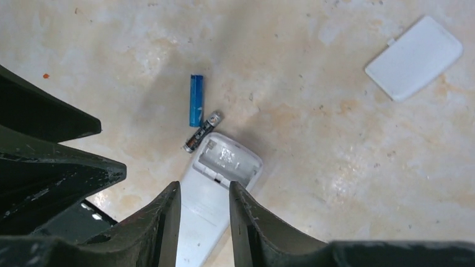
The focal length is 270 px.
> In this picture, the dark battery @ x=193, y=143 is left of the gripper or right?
left
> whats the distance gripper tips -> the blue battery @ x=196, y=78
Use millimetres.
~105 mm
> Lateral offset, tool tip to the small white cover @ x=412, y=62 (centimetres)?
right 14.0 cm
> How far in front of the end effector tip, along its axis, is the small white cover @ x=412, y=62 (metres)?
~0.080 m
